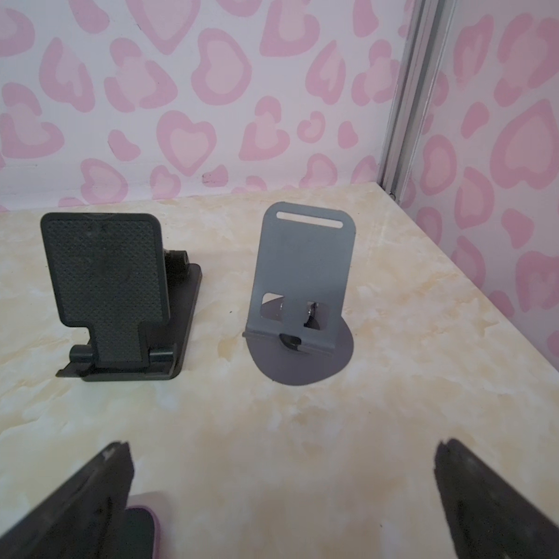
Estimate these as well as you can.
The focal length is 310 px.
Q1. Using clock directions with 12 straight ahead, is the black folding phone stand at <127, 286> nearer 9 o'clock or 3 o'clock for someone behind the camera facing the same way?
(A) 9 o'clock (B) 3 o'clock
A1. A

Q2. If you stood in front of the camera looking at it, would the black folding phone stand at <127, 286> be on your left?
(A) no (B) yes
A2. A

